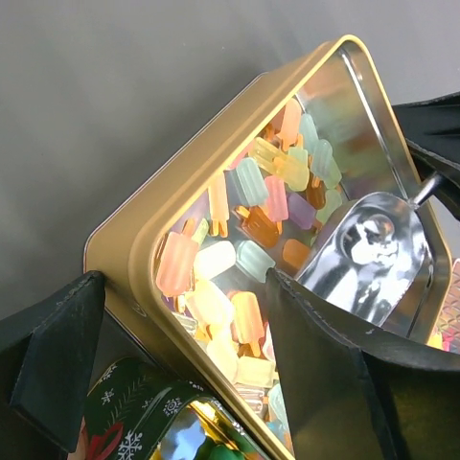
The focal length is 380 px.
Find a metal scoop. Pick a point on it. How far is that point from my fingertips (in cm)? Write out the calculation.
Where the fingertips would meet: pixel (183, 279), depth ≈ 14.9 cm
Metal scoop: pixel (369, 251), depth ≈ 20.2 cm
Ahead = object depth - fingertip depth = 20.2 - 14.9 = 5.3 cm
Right of the fingertips ≈ 10.1 cm
Down from the fingertips ≈ -0.8 cm
Straight-line distance = √(ahead² + right² + down²) = √(5.3² + 10.1² + (-0.8)²) = 11.4 cm
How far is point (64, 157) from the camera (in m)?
0.156
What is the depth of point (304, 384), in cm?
9.9
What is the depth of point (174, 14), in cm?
19.1
